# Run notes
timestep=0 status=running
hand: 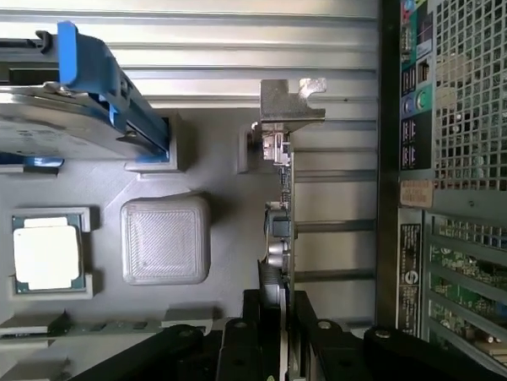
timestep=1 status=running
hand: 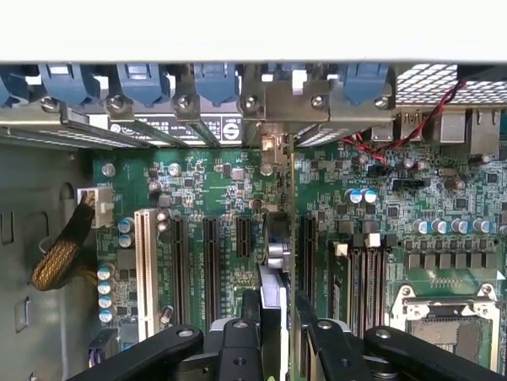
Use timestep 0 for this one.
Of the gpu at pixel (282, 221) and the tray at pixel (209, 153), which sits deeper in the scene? the tray
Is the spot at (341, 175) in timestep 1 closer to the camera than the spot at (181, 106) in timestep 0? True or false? true
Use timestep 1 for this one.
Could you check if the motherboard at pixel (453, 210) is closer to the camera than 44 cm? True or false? true
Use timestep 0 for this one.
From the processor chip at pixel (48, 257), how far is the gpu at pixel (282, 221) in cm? roughly 17.7 cm
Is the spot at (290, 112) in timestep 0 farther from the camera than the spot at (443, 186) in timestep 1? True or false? false
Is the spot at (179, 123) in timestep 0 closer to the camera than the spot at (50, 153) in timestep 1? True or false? false
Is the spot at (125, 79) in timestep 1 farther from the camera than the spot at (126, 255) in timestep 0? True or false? false
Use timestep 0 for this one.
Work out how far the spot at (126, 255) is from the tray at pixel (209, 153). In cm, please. roughly 14.7 cm
